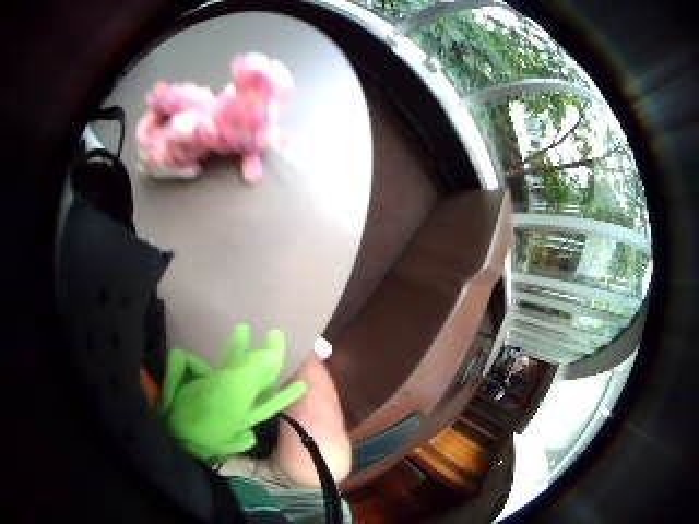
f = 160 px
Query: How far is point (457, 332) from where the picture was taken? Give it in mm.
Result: Approximately 552 millimetres.
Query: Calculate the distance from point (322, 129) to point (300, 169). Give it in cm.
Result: ~6.7 centimetres
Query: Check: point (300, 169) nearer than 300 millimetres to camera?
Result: yes
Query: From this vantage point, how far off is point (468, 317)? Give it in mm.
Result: Maybe 585 millimetres.
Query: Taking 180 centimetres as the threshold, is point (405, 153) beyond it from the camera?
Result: no
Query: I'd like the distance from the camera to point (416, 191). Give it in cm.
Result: Maybe 98.3 centimetres.
